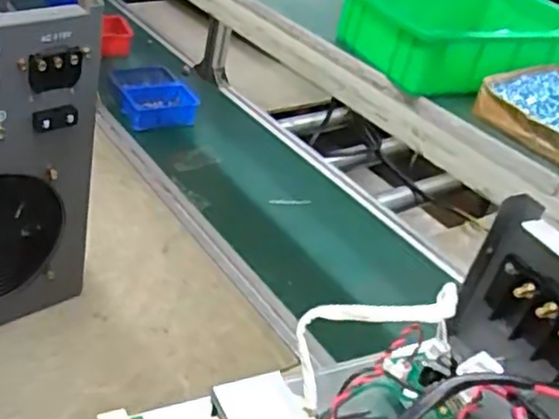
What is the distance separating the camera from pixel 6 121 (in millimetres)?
652

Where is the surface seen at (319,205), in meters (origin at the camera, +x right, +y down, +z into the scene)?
(0.068, -0.010, 1.235)

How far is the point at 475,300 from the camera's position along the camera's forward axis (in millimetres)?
541

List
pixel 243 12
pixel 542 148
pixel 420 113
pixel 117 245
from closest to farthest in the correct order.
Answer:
pixel 542 148 < pixel 420 113 < pixel 243 12 < pixel 117 245

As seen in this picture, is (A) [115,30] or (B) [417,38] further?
(A) [115,30]

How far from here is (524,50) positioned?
71.4 centimetres

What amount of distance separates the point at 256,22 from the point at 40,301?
1.606 ft

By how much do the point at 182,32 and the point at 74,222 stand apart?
1.276m

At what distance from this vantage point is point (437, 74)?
698mm

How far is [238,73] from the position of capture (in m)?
1.673

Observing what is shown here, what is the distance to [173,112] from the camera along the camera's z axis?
1344 mm

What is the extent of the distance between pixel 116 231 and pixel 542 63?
2.192ft

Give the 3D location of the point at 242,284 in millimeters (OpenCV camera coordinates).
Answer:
(-62, 115, 1034)

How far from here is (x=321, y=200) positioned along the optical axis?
124.7cm

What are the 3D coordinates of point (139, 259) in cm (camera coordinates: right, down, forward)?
(-22.4, 8.0, 102.0)

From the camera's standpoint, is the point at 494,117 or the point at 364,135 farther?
the point at 364,135

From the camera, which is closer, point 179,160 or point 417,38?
point 417,38

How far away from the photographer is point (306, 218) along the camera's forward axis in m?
1.209

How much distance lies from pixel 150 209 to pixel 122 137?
224 millimetres

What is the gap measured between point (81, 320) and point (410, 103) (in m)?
0.524

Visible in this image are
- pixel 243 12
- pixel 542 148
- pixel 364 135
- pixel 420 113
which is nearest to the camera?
pixel 542 148

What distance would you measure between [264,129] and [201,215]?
357 millimetres

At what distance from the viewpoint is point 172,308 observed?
3.108 feet
